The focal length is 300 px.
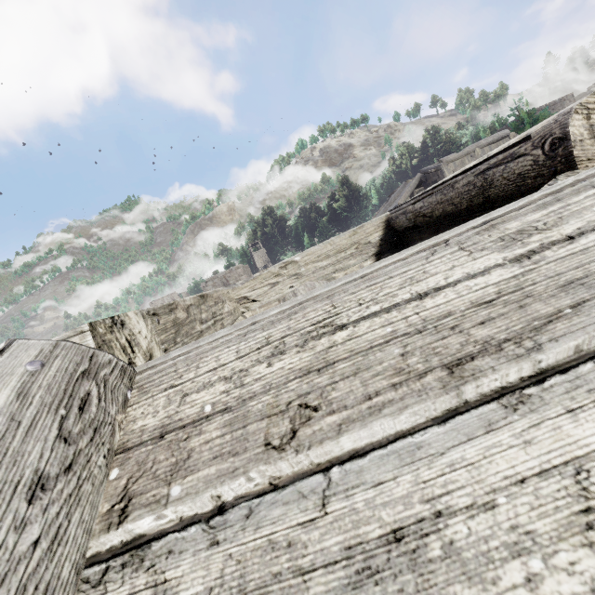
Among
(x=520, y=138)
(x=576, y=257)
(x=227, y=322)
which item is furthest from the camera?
(x=227, y=322)

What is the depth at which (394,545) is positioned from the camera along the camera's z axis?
50 cm

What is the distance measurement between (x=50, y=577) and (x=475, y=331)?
1.06m

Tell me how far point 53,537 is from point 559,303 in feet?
4.14

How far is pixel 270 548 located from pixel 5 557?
499 millimetres

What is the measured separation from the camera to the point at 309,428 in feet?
2.34

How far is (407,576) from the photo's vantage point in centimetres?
47

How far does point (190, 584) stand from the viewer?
0.56 m

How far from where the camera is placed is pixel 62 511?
0.67 meters

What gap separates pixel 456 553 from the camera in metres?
0.47

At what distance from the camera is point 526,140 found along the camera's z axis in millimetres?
1466

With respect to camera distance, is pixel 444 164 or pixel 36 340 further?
pixel 444 164

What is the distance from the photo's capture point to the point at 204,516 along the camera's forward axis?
644mm

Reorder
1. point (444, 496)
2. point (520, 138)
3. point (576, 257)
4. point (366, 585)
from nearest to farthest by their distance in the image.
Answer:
1. point (366, 585)
2. point (444, 496)
3. point (576, 257)
4. point (520, 138)

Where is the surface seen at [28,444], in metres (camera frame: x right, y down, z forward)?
(-0.64, 0.35, 0.71)

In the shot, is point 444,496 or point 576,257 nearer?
point 444,496

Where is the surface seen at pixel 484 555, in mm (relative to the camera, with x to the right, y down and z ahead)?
(287, 395, 455)

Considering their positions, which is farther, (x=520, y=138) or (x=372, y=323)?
(x=520, y=138)

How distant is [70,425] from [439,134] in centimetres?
8017

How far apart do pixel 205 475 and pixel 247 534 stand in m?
0.18

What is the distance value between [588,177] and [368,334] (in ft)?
3.32

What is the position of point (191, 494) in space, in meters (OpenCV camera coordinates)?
(-0.25, 0.46, 0.69)

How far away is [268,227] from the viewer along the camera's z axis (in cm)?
7644
